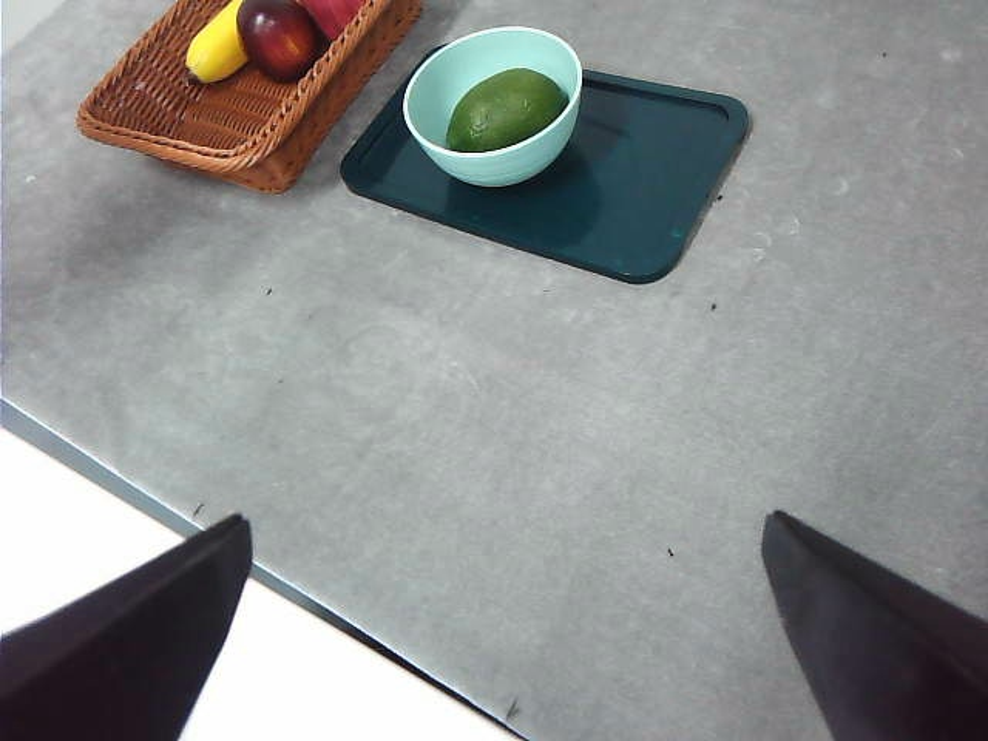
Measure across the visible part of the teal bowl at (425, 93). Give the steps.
Actual span ≈ 11.8 cm
Edge pixels: (402, 106), (579, 106)
Apparent span = 579 - 402 = 177 px
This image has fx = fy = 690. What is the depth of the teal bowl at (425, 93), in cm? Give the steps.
Depth = focal length · actual span / apparent span = 690 · 11.8 / 177 = 46.0 cm
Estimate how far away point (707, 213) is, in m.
0.451
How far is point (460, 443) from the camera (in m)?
0.405
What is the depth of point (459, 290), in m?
0.460
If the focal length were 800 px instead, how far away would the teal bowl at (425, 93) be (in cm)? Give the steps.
Depth = focal length · actual span / apparent span = 800 · 11.8 / 177 = 53.3 cm
